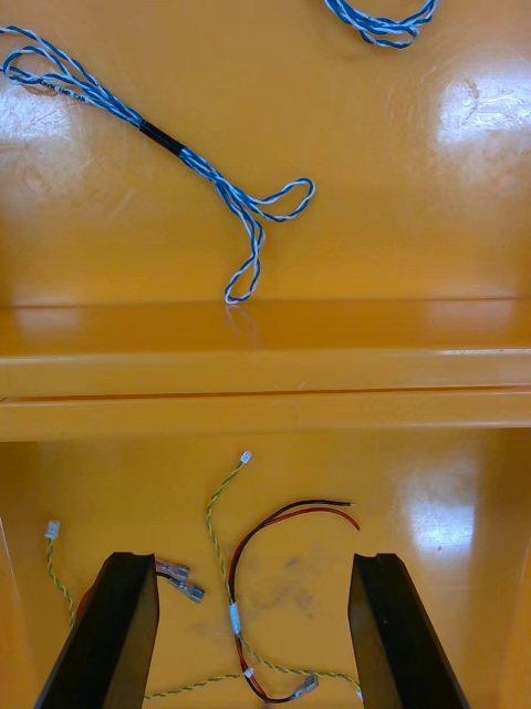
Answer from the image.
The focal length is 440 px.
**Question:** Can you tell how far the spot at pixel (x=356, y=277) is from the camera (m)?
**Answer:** About 0.202 meters.

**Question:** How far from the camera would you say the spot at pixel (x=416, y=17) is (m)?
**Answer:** Around 0.166 meters.

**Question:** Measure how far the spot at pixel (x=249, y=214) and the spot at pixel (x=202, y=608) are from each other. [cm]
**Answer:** Looks like 22.3 centimeters.

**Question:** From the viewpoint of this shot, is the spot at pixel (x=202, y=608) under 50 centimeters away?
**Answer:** yes

